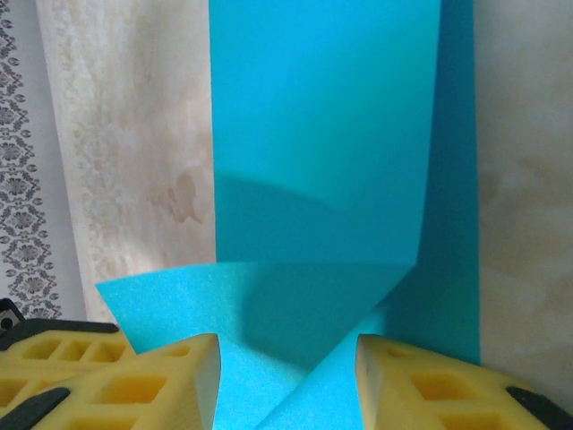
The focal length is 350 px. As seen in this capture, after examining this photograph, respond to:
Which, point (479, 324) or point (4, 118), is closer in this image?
point (479, 324)

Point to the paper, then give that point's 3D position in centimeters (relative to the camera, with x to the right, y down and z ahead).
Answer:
[322,161], at (1.0, -1.5, 9.5)

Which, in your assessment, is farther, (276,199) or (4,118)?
(4,118)

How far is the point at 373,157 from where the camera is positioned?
0.270 feet

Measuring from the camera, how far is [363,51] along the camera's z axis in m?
0.081

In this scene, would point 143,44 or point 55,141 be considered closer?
point 143,44

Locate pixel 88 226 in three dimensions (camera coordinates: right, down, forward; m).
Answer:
(-0.268, 0.010, 0.472)

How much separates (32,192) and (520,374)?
74.1 centimetres

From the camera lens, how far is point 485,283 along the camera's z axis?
0.235 ft

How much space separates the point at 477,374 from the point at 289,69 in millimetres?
88

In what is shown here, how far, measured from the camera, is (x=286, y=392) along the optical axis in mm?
103

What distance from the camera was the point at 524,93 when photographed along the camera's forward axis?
0.202 ft

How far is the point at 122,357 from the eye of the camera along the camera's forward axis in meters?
0.129

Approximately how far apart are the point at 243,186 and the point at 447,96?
7.5cm

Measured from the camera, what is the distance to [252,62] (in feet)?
0.371

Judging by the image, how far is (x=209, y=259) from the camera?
176 millimetres

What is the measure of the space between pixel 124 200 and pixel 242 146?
0.683 ft

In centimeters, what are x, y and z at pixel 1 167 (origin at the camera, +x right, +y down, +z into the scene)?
(-48.3, -8.6, 59.0)
